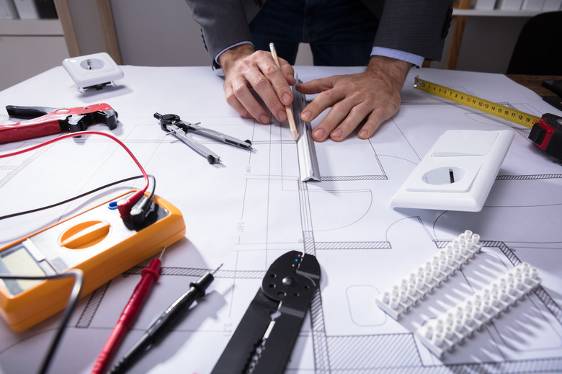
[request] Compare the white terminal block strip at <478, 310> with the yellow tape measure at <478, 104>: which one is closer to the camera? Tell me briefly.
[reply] Looks like the white terminal block strip.
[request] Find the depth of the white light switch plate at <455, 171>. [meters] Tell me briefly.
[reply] I'd say 0.412 m.
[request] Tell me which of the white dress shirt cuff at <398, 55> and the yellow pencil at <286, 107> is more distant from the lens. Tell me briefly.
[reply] The white dress shirt cuff is deeper.
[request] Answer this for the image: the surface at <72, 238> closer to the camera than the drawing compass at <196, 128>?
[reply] yes
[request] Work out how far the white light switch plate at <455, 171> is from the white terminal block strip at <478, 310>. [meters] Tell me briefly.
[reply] Best guess: 0.156 m.
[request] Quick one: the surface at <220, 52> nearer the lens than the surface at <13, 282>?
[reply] no
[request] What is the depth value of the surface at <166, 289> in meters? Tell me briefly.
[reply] It's 0.327 m away.
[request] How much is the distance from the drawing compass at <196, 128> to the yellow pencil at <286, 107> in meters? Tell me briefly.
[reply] About 0.124 m apart.
